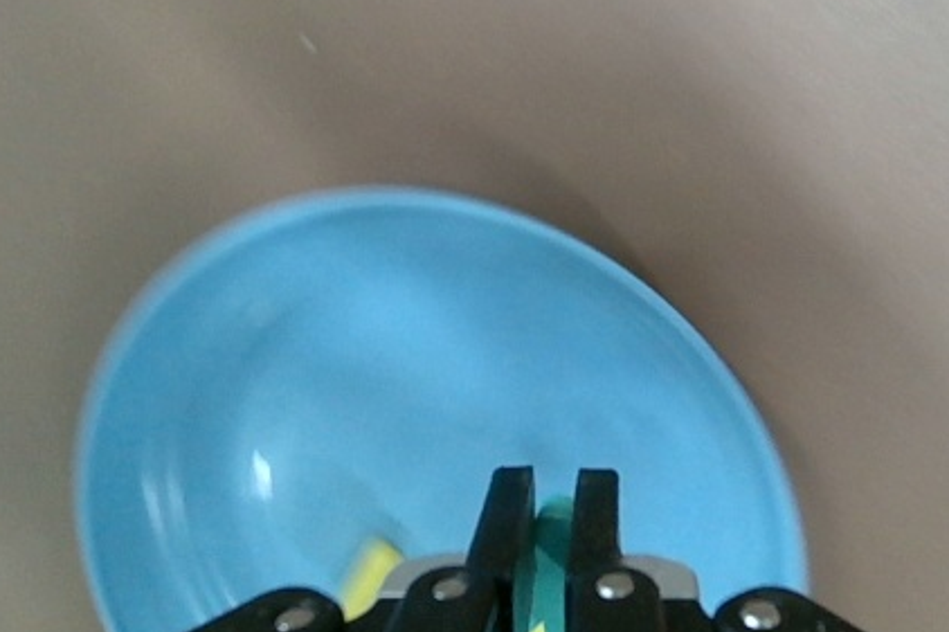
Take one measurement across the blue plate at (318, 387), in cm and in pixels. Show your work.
Physical size ≈ 17.8 cm
Edges: (80, 438), (734, 378)
Size in the image = sqrt((734 - 80)^2 + (438 - 378)^2) = 657 px
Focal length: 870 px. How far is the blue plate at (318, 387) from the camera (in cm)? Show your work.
Distance = focal length * physical size / size in the image = 870 * 17.8 / 657 = 23.6 cm
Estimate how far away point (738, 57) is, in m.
0.217
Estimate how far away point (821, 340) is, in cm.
22.6
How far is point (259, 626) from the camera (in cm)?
10.7
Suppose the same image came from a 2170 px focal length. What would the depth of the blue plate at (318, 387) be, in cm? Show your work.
Distance = focal length * physical size / size in the image = 2170 * 17.8 / 657 = 58.8 cm
